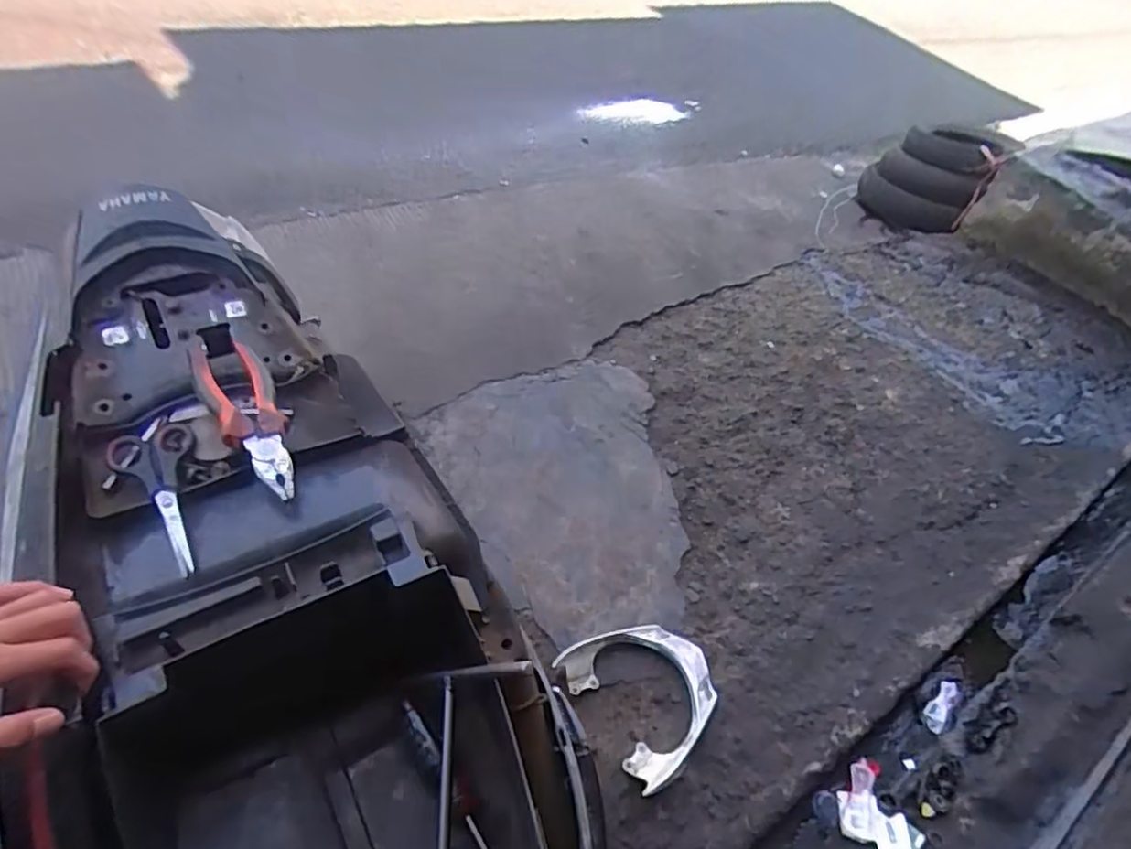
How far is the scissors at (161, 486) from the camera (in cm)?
49.0
